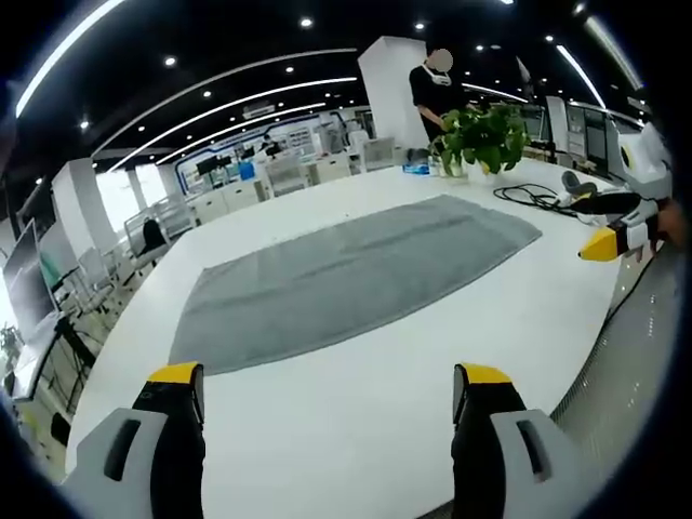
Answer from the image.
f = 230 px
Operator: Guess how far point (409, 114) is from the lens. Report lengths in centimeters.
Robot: 254.4
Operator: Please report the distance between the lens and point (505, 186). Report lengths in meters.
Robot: 0.619
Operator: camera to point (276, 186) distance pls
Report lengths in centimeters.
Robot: 255.8
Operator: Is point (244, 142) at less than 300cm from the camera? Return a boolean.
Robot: false
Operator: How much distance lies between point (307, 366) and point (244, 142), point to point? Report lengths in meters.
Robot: 6.857
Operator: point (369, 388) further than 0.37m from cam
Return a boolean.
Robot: false
